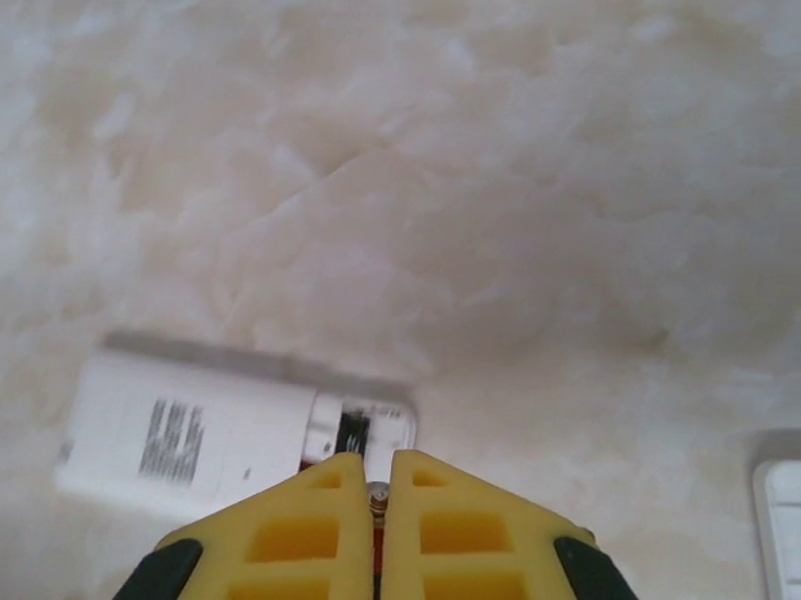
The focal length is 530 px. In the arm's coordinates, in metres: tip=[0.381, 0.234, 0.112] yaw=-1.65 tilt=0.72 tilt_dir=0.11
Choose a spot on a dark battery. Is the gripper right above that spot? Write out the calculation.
Dark battery: pixel (352, 432)
Spot straight below the gripper: (416, 449)
Error right in the image ≈ -0.021 m
Error up in the image ≈ 0.007 m
Image right, in the arm's axes = (cos(yaw), sin(yaw)) = (cos(-1.65), sin(-1.65)) = (-0.079, -0.997)
Image up, in the arm's axes = (-sin(yaw), cos(yaw)) = (0.997, -0.079)
Move = error right × image right + error up × image up = -0.021 × (-0.079, -0.997) + 0.007 × (0.997, -0.079) = (0.009, 0.020) m
Target = tip + move = (0.381, 0.234) + (0.009, 0.020) = (0.390, 0.254) m
Distance to move = √(0.009² + 0.020²) = 0.022 m
Lined up (within 0.02 m)? 0.022 ≥ 0.02, so no
